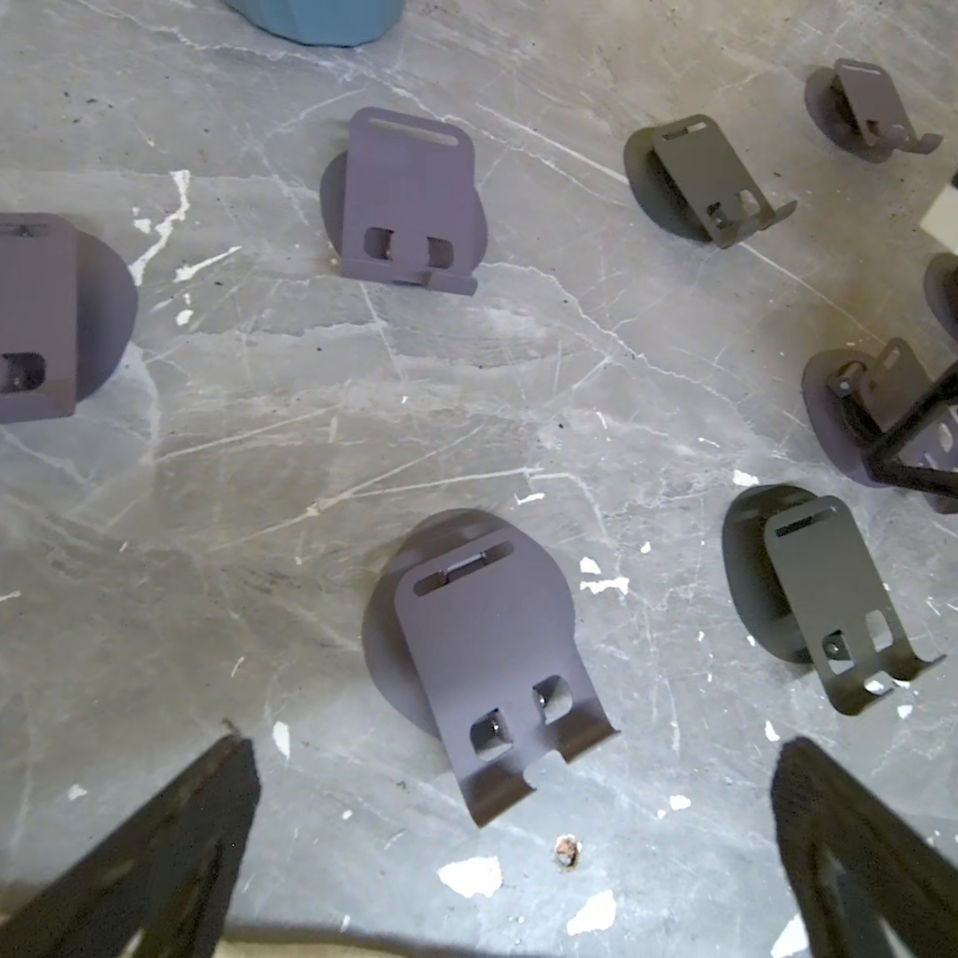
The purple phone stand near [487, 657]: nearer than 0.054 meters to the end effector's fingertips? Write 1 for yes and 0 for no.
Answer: 0
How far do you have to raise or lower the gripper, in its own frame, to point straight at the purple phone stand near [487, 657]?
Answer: 0.060 meters down
